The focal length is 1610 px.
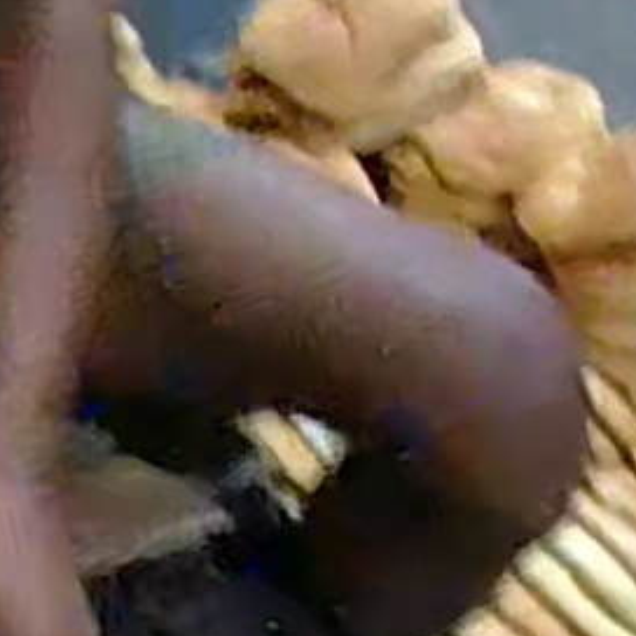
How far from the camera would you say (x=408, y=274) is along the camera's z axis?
0.811m

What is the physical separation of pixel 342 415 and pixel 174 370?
0.091 meters

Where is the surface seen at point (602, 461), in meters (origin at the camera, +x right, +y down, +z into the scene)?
(0.197, 0.100, 1.131)

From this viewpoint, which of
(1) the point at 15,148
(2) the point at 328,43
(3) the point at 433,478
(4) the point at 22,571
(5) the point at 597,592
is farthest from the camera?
(2) the point at 328,43

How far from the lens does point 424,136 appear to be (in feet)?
4.107

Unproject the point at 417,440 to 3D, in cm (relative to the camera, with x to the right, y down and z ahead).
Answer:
(5.0, 6.3, 82.2)

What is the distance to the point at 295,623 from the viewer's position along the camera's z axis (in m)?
0.839

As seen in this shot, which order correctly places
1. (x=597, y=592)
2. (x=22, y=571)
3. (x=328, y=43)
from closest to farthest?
1. (x=22, y=571)
2. (x=597, y=592)
3. (x=328, y=43)

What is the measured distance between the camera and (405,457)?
82.3cm

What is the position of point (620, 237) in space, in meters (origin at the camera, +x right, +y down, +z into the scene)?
(0.220, -0.058, 1.189)

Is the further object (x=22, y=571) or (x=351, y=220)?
(x=351, y=220)

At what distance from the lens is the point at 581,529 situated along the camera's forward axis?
1.066 metres

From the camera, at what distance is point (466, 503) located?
82.1 cm

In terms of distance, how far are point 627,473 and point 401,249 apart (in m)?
0.385

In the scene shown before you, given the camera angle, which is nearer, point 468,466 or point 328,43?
point 468,466

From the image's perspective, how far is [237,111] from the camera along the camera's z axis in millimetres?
1317

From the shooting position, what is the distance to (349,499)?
2.730 ft

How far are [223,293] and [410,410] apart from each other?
0.113 meters

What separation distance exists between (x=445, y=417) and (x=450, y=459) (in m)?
0.022

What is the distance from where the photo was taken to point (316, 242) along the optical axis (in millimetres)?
816

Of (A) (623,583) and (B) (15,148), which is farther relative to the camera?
(A) (623,583)

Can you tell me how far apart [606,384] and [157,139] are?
20.01 inches

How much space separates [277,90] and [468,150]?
0.156 meters
